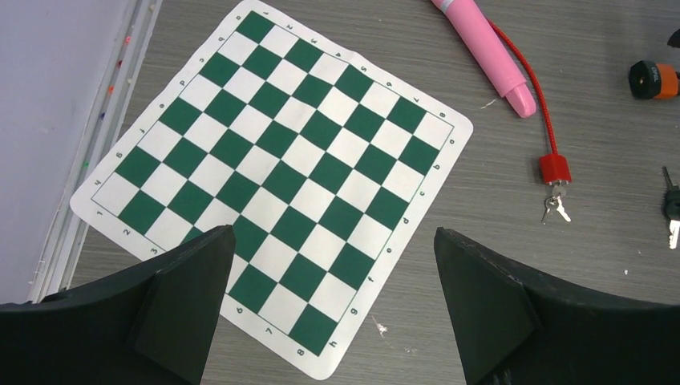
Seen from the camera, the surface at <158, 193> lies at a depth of 0.375 metres.
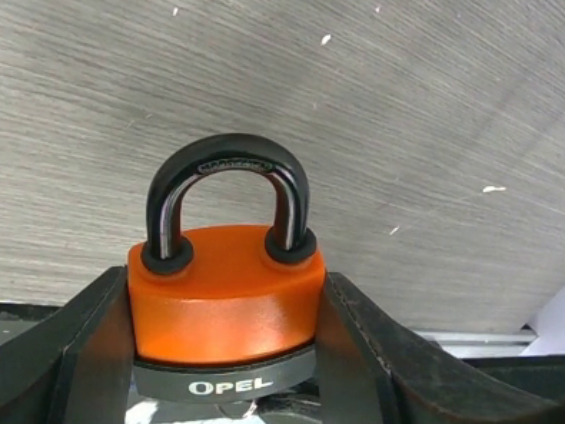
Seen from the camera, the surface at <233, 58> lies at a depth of 0.276 metres.
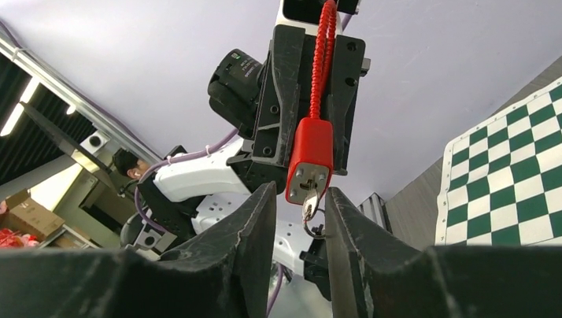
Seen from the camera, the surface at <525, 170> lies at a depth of 0.462 metres.
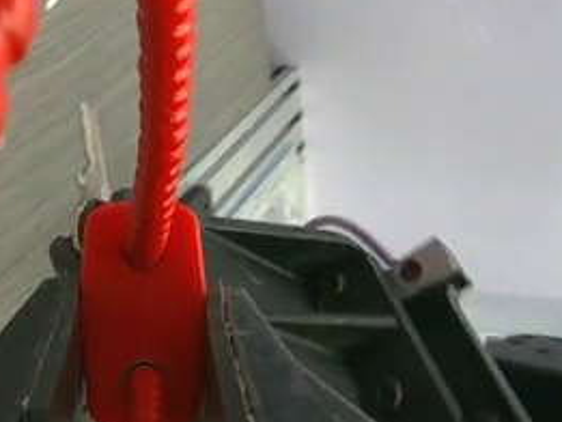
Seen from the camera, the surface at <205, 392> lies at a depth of 0.127 metres.
